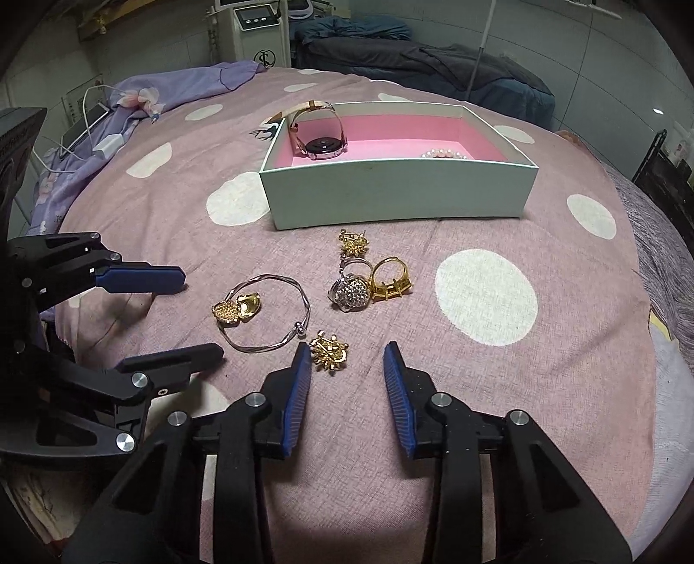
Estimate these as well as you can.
Q1. With the surface at (354,166) as zero, what's the depth of the surface at (258,67)?
[a] 8.5 in
[b] 19.5 in
[c] 5.6 in
[d] 12.9 in
A1. d

Q2. Looking at this photo, would you say the surface at (248,207) is nearer to the camera than the surface at (268,464)?
[a] No
[b] Yes
A2. a

Q3. How far into the scene is the surface at (417,232), counting from the camera?
[a] 2.6 in
[b] 11.4 in
[c] 7.0 in
[d] 4.3 in
A3. c

Q4. If you measured straight from the surface at (248,207) to the surface at (417,232) with a ruler, what would you get?
[a] 3.2 in
[b] 5.3 in
A4. b

Q5. I want to know how far the surface at (258,67) is from the surface at (268,464).
[a] 59.8 in
[b] 29.2 in
A5. b

Q6. Which one is closer to the lens, the surface at (207,142) or the surface at (270,174), in this image?
[a] the surface at (270,174)
[b] the surface at (207,142)
A6. a

